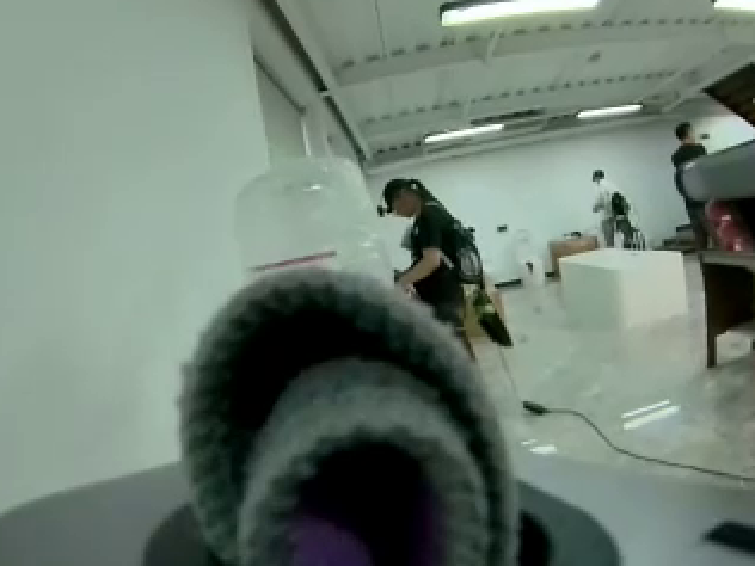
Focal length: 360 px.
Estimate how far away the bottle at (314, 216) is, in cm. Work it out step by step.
Real size ≈ 25.5 cm
Edges: (236, 209), (381, 222)
Size in the image = √((381 - 236)² + (222 - 209)²) = 146 px
Distance from the camera = focal length · real size / size in the image = 360 · 25.5 / 146 = 62.9 cm
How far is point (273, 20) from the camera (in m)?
1.990
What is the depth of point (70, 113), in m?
0.526
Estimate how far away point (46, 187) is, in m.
0.466
